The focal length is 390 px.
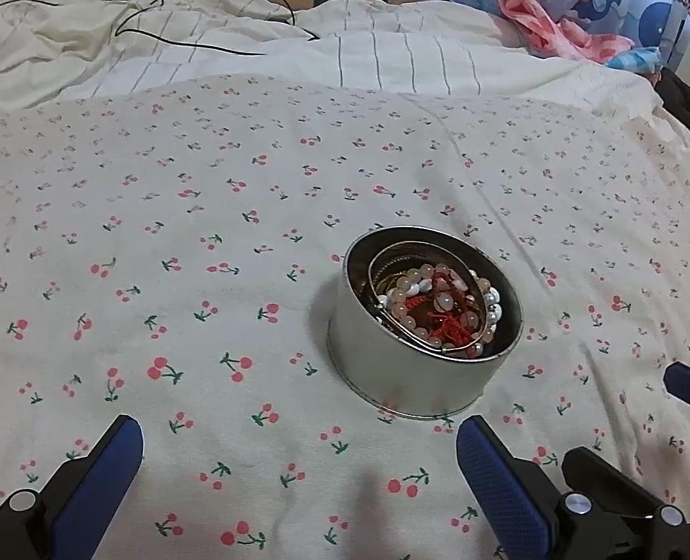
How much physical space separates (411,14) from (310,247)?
70.4 centimetres

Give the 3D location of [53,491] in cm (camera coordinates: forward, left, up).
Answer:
(5.5, 6.0, -4.4)

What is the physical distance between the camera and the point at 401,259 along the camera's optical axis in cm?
20.8

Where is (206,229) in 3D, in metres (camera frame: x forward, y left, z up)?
(0.241, 0.089, 0.034)

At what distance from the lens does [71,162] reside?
28.7cm

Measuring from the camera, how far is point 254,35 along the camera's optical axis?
559 mm

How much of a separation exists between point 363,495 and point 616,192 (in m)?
0.440

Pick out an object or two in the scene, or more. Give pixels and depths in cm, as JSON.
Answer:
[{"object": "cherry-print bedsheet", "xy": [110, 291], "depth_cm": 19.3}]

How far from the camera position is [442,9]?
739 millimetres

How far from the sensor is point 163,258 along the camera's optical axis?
0.710ft

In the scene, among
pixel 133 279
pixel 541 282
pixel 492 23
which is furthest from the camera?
pixel 492 23

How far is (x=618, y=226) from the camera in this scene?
1.030ft

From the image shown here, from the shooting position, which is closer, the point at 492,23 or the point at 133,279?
the point at 133,279

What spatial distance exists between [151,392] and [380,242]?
0.140 metres

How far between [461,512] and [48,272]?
26.4cm

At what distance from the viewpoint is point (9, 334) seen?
160mm

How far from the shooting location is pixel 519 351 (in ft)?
0.714

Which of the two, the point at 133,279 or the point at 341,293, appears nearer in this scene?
the point at 341,293
